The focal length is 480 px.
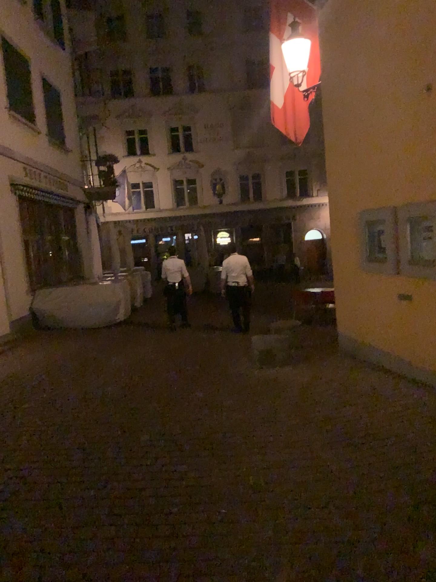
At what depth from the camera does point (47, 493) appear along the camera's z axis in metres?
3.04

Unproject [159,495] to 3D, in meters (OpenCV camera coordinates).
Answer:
(-0.35, 1.28, 2.94)

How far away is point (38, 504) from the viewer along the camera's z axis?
2906mm

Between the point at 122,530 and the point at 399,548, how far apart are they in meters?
1.42

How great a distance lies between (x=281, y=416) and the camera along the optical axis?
4.22 metres

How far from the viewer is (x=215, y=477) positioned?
314 cm

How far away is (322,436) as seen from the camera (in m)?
3.69

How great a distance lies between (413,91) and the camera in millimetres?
4461

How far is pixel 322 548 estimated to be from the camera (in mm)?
2365

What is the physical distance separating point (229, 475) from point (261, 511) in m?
0.49

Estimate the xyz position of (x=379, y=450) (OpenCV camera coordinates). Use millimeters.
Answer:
(1136, 1158, 3385)

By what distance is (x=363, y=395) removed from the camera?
14.8ft

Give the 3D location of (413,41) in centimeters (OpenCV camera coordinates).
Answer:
(177, -220, 436)

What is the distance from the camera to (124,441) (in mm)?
3807
